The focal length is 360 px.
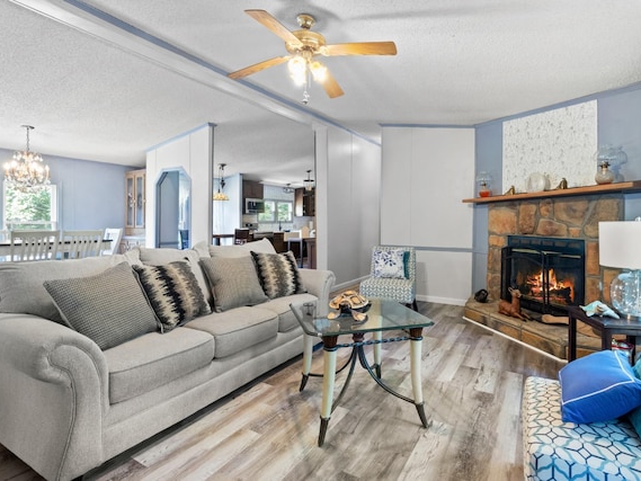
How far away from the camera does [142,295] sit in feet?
6.94

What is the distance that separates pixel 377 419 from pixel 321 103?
368 centimetres

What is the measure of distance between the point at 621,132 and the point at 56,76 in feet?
18.2

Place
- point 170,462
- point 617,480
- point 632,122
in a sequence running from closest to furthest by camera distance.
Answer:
point 617,480
point 170,462
point 632,122

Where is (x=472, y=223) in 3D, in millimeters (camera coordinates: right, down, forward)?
(2136, -237, 4990)

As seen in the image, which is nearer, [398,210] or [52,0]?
[52,0]

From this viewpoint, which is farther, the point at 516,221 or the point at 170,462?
the point at 516,221

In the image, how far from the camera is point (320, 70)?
255cm

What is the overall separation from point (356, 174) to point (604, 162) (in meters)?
3.56

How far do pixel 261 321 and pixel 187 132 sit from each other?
393cm

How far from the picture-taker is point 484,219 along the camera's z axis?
190 inches

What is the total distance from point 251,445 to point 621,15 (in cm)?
353

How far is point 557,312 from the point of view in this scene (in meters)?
3.69

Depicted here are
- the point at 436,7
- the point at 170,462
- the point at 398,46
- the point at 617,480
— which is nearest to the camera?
the point at 617,480

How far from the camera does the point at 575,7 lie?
7.59 feet

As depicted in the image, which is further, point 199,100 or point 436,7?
point 199,100

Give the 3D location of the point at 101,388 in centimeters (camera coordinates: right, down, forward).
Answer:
(-94, 64, 158)

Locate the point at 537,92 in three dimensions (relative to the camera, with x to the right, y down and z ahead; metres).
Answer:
(2.32, -1.58, 3.78)

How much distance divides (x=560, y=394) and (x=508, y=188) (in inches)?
141

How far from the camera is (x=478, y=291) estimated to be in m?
4.79

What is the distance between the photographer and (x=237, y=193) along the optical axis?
860cm

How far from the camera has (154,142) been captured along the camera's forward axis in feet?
19.6

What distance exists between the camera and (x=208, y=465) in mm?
1688
